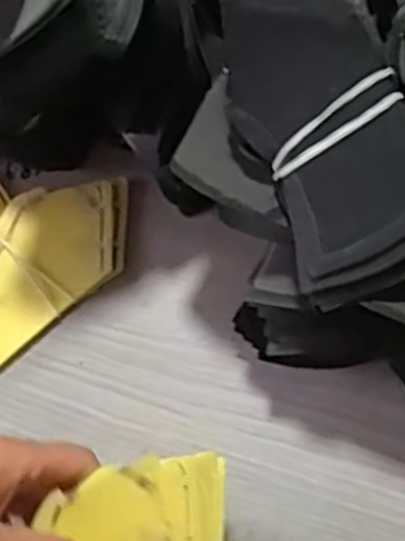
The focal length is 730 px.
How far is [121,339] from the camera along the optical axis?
472 millimetres

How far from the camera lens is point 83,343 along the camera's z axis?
1.554ft

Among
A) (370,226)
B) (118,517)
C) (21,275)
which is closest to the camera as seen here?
(370,226)

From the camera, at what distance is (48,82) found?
0.365 meters

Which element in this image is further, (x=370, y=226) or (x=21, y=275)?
(x=21, y=275)

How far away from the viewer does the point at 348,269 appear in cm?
34.3

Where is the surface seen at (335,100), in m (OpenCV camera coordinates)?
(0.061, -0.076, 0.337)

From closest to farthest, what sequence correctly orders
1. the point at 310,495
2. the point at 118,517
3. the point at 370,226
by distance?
the point at 370,226, the point at 118,517, the point at 310,495

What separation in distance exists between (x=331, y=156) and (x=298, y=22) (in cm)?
6.1

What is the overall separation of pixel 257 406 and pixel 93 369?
10.8 centimetres

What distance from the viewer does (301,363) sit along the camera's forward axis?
452 mm

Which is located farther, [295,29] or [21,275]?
[21,275]

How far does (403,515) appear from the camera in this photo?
0.419 m

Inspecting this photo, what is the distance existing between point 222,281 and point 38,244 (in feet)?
0.398

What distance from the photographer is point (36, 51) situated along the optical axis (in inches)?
13.83

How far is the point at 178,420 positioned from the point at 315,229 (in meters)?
0.167

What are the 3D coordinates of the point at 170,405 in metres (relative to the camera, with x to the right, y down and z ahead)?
(-0.020, 0.086, 0.456)

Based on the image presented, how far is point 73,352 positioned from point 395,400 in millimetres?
208

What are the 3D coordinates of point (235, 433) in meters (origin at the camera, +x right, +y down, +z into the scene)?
(0.020, 0.102, 0.445)

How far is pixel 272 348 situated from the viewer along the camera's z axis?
408 millimetres

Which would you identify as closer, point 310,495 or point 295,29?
point 295,29

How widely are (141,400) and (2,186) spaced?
175 mm

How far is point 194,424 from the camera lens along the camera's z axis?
450mm
